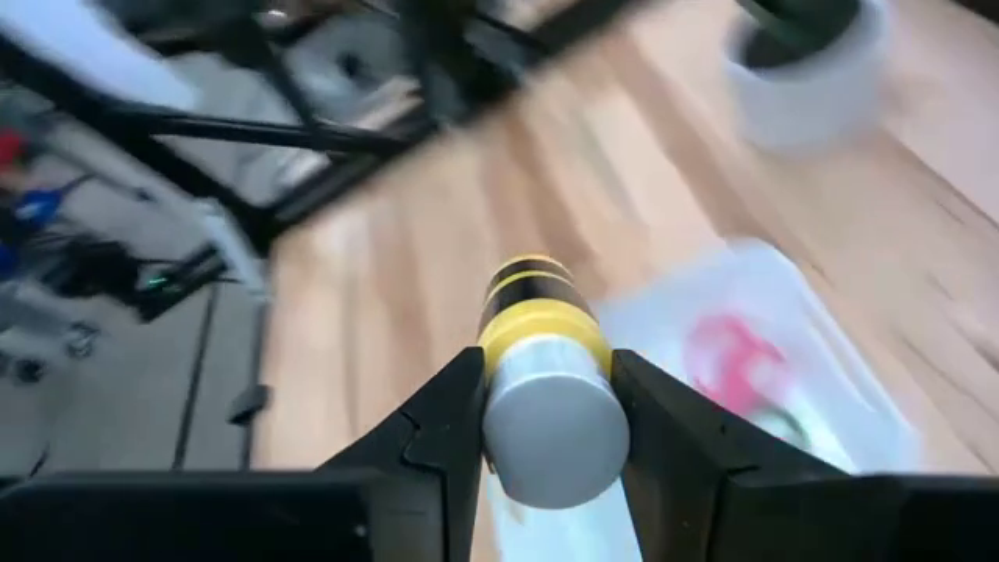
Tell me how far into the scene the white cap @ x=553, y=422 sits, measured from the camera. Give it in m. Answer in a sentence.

The white cap @ x=553, y=422 appears at a camera distance of 0.087 m.

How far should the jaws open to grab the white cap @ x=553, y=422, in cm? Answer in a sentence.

The white cap @ x=553, y=422 is approximately 2.4 cm in width.

